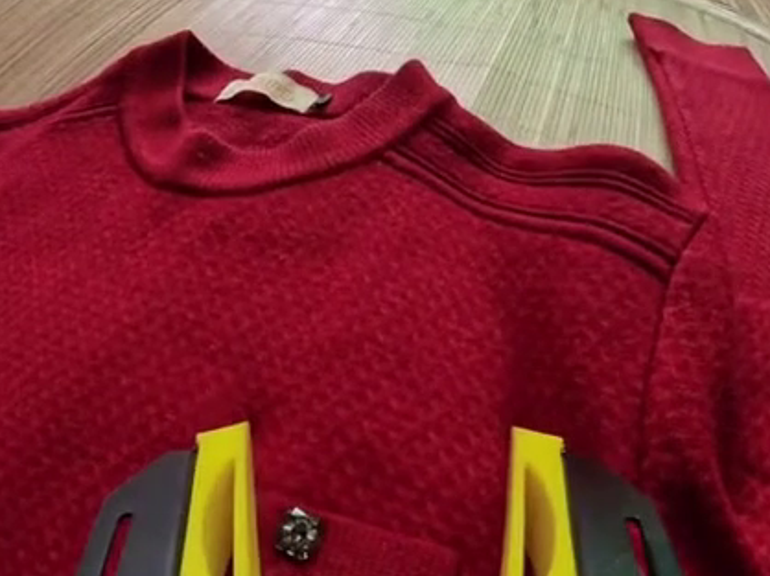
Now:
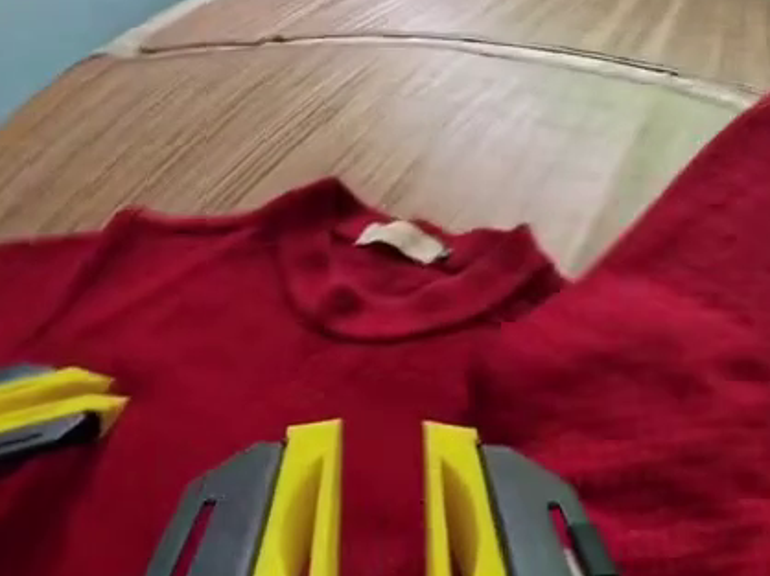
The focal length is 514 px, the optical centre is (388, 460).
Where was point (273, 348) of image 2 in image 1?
[118, 217]
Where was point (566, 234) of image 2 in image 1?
[462, 77]
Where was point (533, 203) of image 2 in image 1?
[418, 53]
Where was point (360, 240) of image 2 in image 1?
[219, 97]
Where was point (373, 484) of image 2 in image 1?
[253, 350]
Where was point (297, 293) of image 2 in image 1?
[145, 153]
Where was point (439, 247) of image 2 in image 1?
[314, 95]
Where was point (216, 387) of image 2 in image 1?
[49, 271]
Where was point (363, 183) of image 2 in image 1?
[222, 47]
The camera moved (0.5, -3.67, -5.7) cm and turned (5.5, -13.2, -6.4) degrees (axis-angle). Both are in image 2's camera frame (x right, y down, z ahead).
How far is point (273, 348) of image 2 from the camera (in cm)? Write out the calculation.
Match in image 1: (118, 217)
Lens distortion: too large to triangulate
Depth ≈ 29.4 cm
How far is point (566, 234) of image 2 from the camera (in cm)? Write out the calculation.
Match in image 1: (462, 77)
Lens distortion: too large to triangulate
Depth ≈ 29.9 cm
